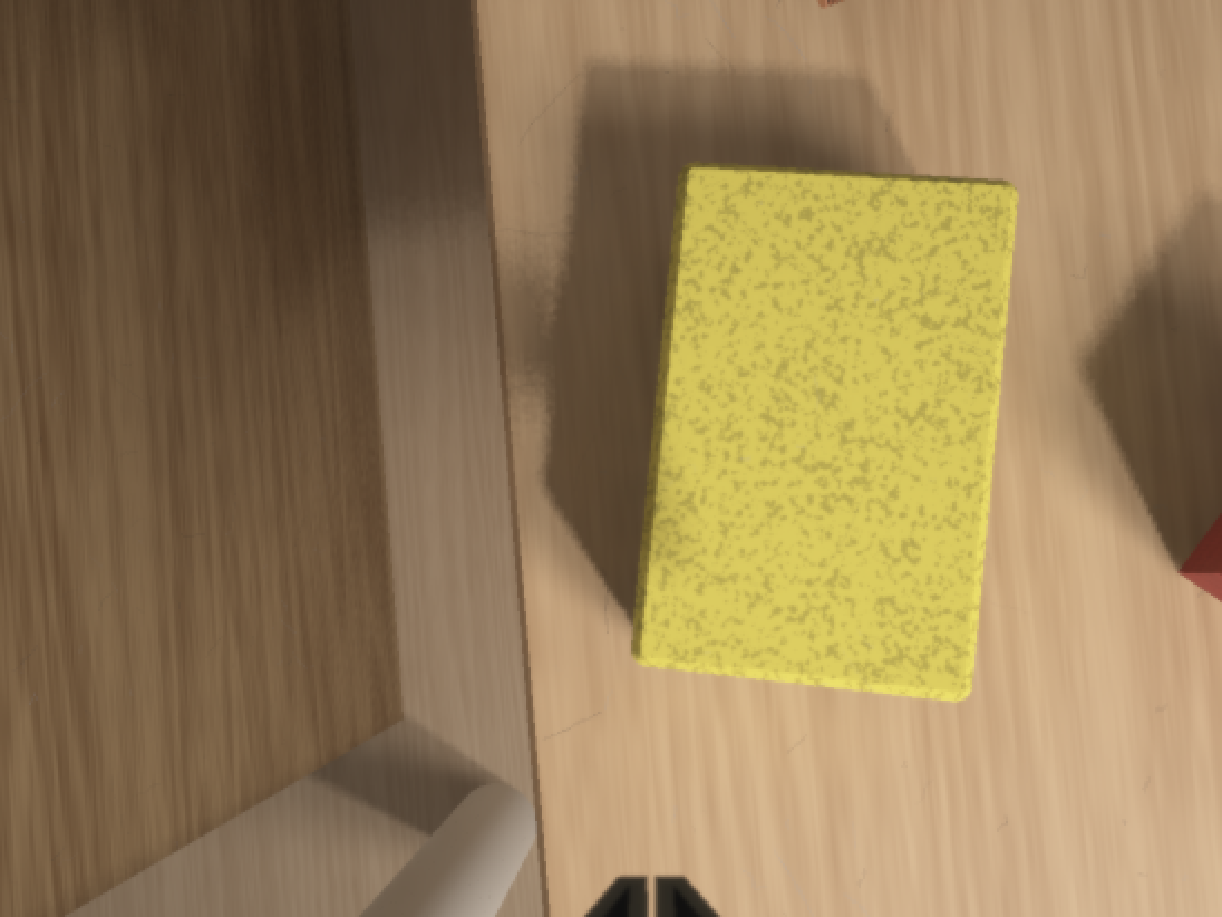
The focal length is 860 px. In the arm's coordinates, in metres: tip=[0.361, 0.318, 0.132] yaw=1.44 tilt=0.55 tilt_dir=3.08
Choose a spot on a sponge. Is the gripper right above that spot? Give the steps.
Sponge: pixel (826, 427)
Going straight down, the gripper lands at: (663, 771)
Gap right in the picture ≈ 0.033 m
Gap up in the picture ≈ 0.073 m
Picture right, in the arm's axes = (cos(yaw), sin(yaw)) = (cos(1.44), sin(1.44)) = (0.130, 0.991)
Picture up, in the arm's axes = (-sin(yaw), cos(yaw)) = (-0.991, 0.130)
Move = gap right · picture right + gap up · picture up = 0.033 · (0.130, 0.991) + 0.073 · (-0.991, 0.130) = (-0.068, 0.042) m
New position = tip + move = (0.361, 0.318) + (-0.068, 0.042) = (0.293, 0.360) m
Distance to move = √((-0.068)² + 0.042²) = 0.080 m
Lined up (within 0.02 m)? 0.080 ≥ 0.02, so no
